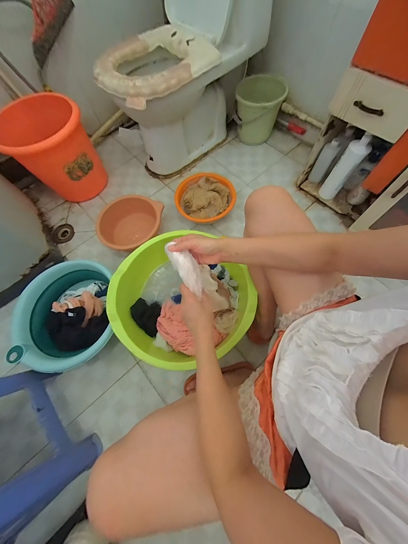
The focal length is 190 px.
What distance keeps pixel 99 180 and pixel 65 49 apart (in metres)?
0.517

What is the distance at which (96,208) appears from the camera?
943 mm

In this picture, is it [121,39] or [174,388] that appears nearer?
[174,388]

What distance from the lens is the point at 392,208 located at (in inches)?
25.99

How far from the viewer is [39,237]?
0.737 m

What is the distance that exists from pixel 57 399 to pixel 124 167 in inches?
41.84

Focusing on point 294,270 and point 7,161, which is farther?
point 7,161

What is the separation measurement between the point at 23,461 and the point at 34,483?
11.69 inches

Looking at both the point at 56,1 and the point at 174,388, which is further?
the point at 56,1

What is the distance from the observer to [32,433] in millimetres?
643

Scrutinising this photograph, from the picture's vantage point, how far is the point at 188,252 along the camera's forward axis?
0.434m

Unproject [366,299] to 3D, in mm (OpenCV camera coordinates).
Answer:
(240, 41, 280)

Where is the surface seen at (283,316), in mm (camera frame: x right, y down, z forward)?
(195, 108, 461)

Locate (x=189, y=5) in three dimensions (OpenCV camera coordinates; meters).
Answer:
(-0.066, -1.206, 0.858)

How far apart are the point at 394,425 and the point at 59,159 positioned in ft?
3.616

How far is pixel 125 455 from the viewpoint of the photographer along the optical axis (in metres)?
0.295

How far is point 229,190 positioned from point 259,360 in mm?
722

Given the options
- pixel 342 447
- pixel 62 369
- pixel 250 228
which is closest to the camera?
pixel 342 447

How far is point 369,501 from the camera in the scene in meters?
0.145

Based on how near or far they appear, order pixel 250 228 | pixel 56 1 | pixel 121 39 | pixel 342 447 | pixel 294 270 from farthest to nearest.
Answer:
pixel 121 39
pixel 56 1
pixel 250 228
pixel 294 270
pixel 342 447

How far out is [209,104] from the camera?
839 mm

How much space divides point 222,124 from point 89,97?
0.683 meters

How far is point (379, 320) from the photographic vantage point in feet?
0.740
